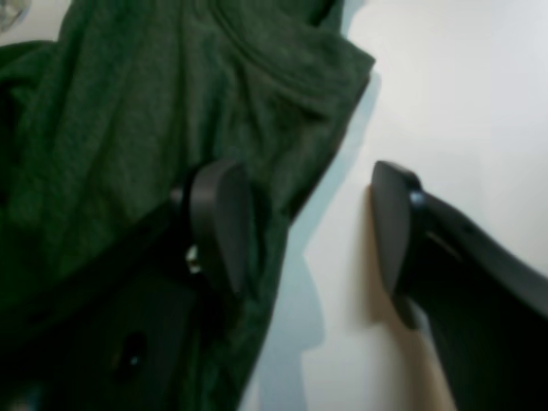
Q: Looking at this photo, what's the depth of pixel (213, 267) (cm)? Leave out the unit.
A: 8.7
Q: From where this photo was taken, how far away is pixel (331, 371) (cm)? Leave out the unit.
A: 11.5
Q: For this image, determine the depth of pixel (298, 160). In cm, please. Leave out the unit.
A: 11.5
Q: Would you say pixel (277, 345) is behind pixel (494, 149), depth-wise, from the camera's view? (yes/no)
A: yes
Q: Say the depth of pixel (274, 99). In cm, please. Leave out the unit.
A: 12.0
